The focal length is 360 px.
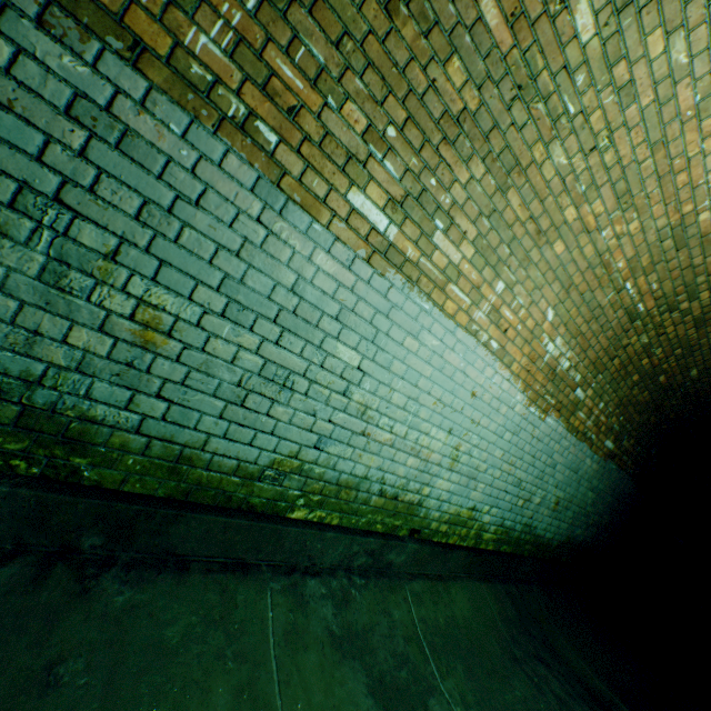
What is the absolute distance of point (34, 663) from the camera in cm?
120

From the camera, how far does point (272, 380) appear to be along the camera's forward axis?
6.26 feet

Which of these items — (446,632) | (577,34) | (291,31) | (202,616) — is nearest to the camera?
(291,31)

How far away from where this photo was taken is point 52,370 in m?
1.38

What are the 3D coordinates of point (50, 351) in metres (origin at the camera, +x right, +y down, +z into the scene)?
(-1.17, -0.01, 1.36)

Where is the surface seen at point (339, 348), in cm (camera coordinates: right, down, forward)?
(-9, -4, 209)

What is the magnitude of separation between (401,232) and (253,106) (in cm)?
97

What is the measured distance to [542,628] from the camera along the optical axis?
12.3ft

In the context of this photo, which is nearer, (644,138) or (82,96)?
(82,96)

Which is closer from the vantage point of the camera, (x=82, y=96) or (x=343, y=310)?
(x=82, y=96)

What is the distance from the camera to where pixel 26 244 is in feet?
4.10

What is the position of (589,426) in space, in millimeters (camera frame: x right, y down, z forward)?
(2896, 874, 4402)

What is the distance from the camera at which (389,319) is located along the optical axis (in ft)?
7.30

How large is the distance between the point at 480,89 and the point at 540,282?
153 centimetres

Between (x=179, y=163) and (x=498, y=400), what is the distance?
2.87 m

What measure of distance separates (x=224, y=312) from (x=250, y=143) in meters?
0.74

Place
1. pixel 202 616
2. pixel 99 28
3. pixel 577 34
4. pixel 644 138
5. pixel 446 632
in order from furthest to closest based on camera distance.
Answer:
1. pixel 446 632
2. pixel 644 138
3. pixel 577 34
4. pixel 202 616
5. pixel 99 28

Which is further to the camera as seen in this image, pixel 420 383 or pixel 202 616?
pixel 420 383

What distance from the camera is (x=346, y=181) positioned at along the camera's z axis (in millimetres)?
1811

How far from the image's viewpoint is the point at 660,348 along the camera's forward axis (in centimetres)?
428

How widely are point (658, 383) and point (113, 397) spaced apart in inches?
242

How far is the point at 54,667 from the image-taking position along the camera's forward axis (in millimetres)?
1222

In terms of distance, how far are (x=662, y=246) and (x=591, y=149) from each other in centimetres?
141
